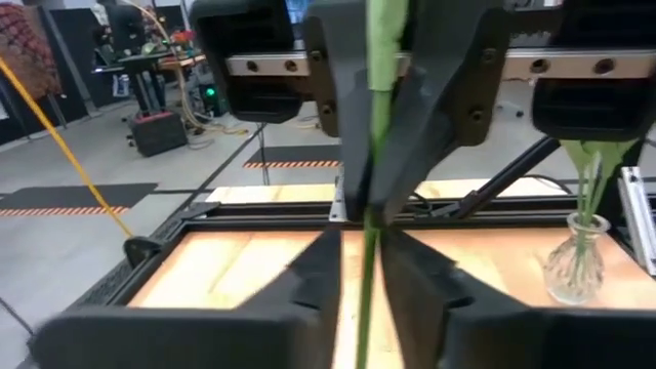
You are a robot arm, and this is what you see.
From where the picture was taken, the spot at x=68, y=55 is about 486.2 centimeters away.
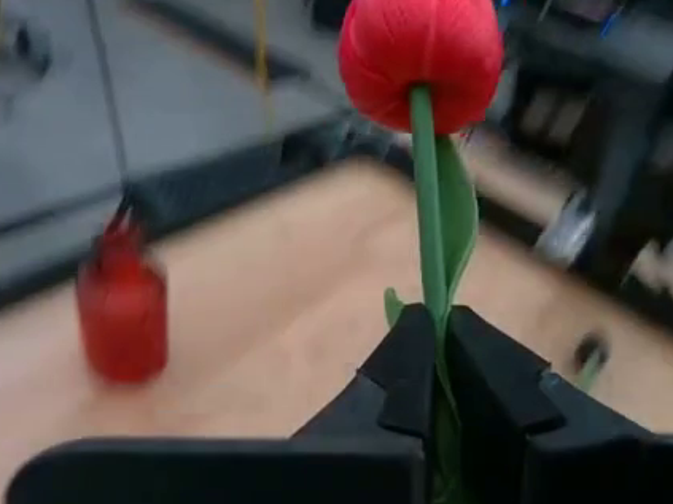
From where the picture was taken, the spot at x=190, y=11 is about 368.6 centimeters away.
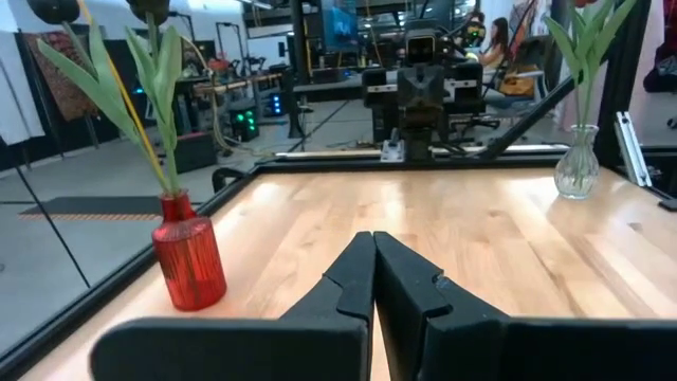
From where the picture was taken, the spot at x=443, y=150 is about 77.3 centimeters away.
